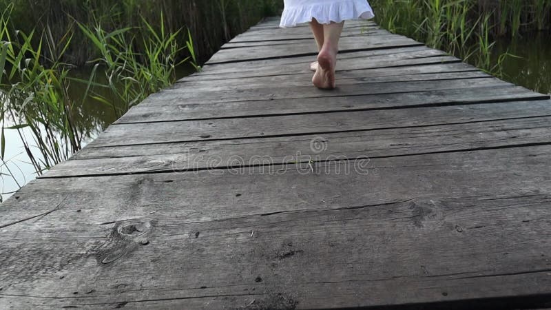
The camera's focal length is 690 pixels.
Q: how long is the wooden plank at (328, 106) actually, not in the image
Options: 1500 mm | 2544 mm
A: 1500 mm
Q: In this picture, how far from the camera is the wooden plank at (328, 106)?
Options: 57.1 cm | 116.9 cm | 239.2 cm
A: 239.2 cm
